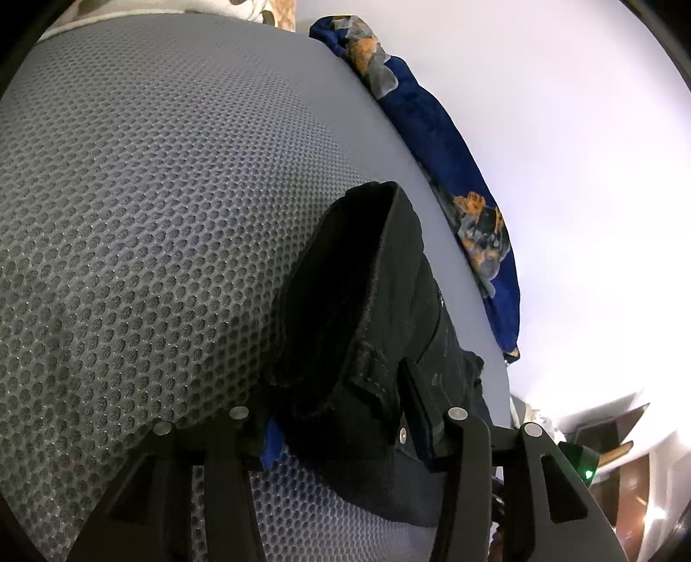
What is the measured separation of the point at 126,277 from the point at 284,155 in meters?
0.126

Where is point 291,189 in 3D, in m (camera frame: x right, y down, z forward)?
(-0.033, -0.063, 0.151)

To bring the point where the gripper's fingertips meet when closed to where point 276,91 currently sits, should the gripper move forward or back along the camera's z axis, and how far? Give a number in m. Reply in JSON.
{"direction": "forward", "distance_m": 0.036}

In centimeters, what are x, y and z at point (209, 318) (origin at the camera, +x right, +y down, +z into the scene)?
(-5.1, 1.0, 9.1)

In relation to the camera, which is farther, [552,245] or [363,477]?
[552,245]

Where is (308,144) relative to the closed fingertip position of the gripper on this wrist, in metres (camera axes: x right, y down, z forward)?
(-0.028, -0.148, 0.049)

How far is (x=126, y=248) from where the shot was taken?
6.8cm

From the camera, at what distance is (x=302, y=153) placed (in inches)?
6.70

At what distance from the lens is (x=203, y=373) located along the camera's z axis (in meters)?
0.082

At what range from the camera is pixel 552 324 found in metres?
0.711

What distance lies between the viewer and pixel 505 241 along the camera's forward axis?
54.0cm

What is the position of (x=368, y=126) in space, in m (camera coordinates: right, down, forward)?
(0.032, -0.228, 0.312)

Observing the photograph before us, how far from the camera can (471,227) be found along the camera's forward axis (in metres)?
0.523

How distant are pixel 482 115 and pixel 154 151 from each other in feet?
2.036

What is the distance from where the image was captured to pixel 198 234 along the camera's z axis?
9.4cm

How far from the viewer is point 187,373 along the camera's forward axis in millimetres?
77

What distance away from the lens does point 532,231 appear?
562mm

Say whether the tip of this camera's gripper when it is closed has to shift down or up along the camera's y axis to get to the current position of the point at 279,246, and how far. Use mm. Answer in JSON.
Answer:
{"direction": "up", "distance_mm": 58}

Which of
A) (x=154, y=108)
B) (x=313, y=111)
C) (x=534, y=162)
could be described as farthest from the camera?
(x=534, y=162)

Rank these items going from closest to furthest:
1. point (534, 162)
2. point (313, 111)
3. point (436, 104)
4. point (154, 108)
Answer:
point (154, 108), point (313, 111), point (436, 104), point (534, 162)

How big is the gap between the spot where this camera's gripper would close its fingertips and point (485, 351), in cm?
48.9

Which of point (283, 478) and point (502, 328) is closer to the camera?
point (283, 478)

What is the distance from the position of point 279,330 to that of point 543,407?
1.522 m

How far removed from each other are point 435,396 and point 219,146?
5.91 inches

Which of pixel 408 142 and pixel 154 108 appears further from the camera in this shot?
pixel 408 142

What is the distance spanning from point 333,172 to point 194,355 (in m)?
0.170

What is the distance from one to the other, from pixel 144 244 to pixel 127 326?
3.0 centimetres
